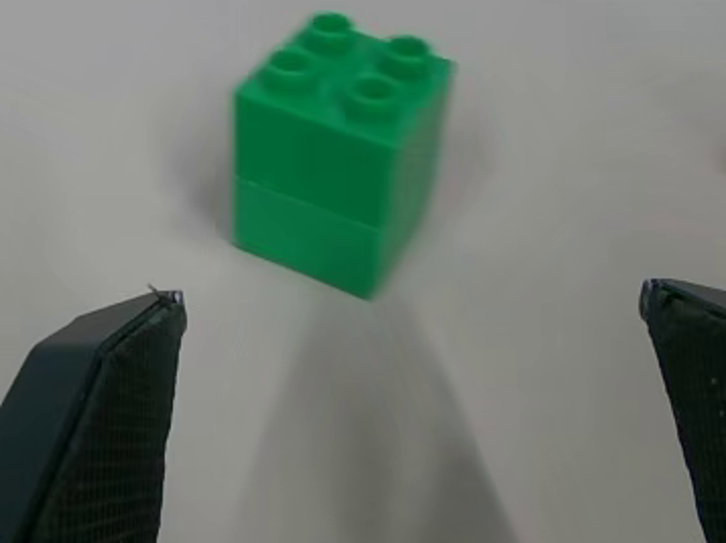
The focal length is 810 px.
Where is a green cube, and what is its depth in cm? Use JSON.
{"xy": [342, 149], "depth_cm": 13.7}
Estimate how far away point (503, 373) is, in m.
0.149
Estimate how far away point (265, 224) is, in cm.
15.3
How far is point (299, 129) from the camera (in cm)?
13.9
